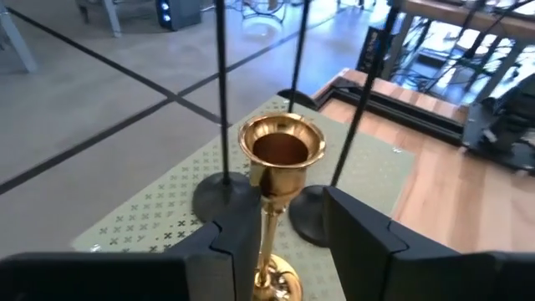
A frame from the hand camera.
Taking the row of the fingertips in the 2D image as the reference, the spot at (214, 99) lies above it.
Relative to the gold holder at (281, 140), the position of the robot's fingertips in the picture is lower.
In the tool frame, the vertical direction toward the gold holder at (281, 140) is up.
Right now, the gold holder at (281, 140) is 1 inch from the gripper tips.
